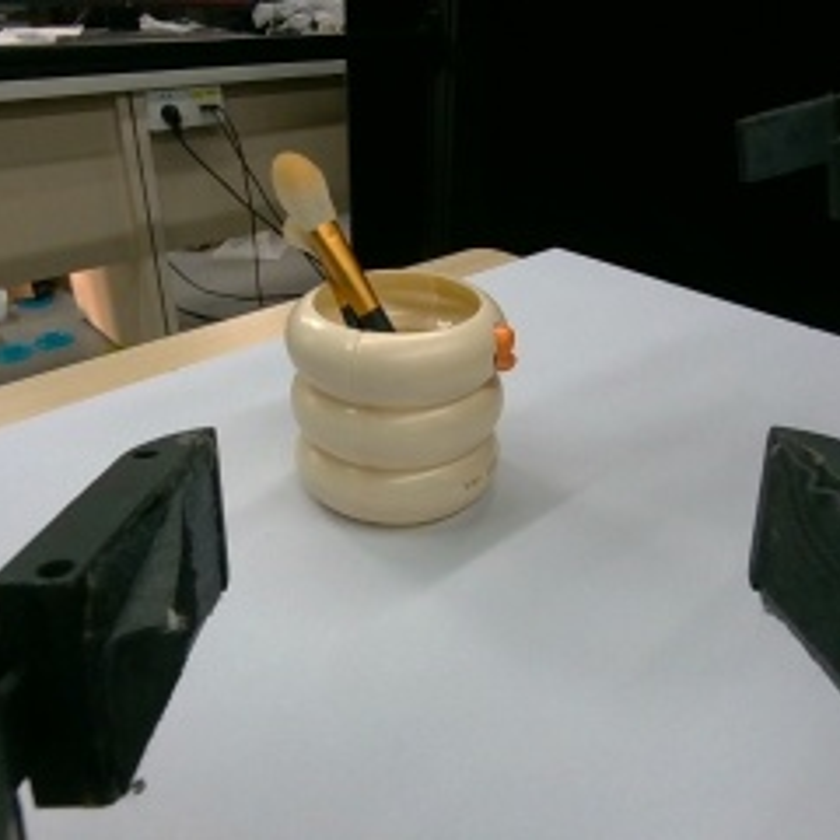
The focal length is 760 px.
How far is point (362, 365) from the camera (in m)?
0.319
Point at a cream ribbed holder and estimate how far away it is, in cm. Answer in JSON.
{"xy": [397, 393], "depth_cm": 32.3}
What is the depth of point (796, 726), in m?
0.272
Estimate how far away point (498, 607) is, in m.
0.323
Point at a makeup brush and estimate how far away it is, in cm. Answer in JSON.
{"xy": [299, 180], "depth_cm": 34.0}
